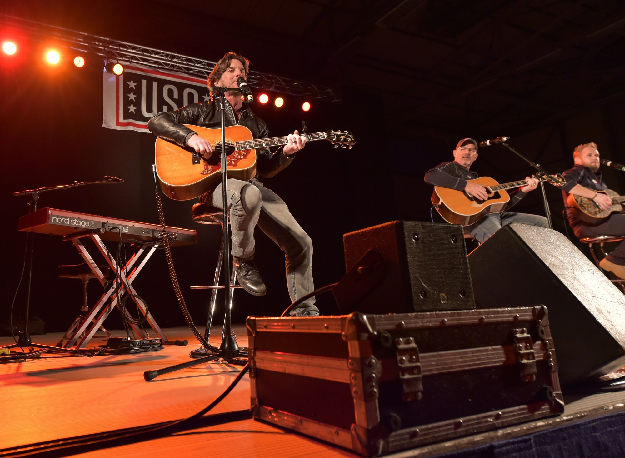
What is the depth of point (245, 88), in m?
2.242
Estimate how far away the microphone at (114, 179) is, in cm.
328.7
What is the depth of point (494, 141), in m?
4.020
